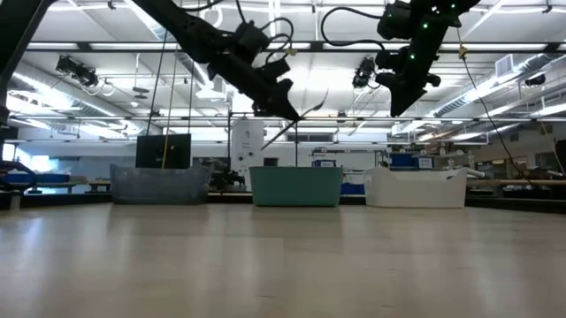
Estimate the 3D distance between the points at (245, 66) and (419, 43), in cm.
34.7
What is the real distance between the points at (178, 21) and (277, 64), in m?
0.205
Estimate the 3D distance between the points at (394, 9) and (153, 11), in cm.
47.4
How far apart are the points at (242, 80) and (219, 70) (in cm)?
4.9
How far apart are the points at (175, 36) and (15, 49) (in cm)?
24.1
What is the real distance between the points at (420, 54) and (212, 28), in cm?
40.8
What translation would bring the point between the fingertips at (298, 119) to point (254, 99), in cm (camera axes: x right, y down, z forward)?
-9.7, -3.7, -4.7
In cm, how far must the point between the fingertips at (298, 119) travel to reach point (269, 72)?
12.5
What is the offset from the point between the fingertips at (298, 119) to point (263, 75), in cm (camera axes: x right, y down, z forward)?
-7.8, -8.6, -5.5
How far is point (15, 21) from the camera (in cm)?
40.8
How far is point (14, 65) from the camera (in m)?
0.428
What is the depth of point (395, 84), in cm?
55.1
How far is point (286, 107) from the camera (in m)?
0.636
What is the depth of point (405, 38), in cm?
61.3
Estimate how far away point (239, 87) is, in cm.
60.4
